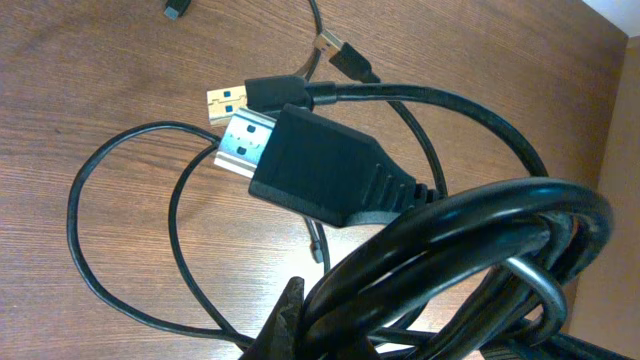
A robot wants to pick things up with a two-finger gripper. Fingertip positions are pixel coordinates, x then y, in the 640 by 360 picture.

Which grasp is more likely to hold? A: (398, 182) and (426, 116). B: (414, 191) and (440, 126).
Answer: A

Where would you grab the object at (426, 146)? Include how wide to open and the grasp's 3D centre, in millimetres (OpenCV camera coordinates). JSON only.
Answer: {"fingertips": [[401, 139], [426, 163]], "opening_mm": 39, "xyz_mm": [89, -28, 309]}

